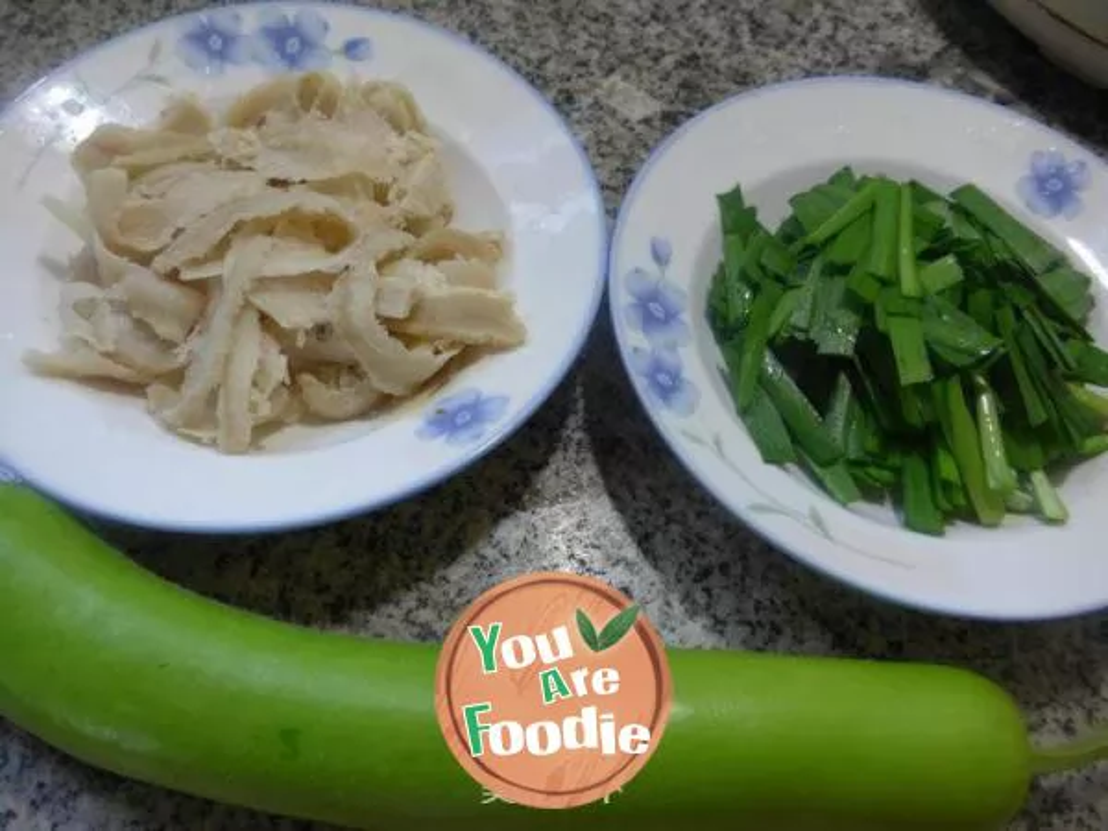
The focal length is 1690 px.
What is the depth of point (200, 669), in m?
0.44
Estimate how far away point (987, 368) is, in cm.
50.8
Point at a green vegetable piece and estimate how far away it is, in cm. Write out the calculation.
Pixel: (970, 457)
Opposite edges: (948, 379), (992, 525)
Size in pixels = sqrt((992 - 948)^2 + (525 - 379)^2) = 152 px
True size: about 4.5 cm
Depth = focal length * true size / size in pixels = 1690 * 4.5 / 152 = 50.0 cm
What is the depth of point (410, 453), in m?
0.49
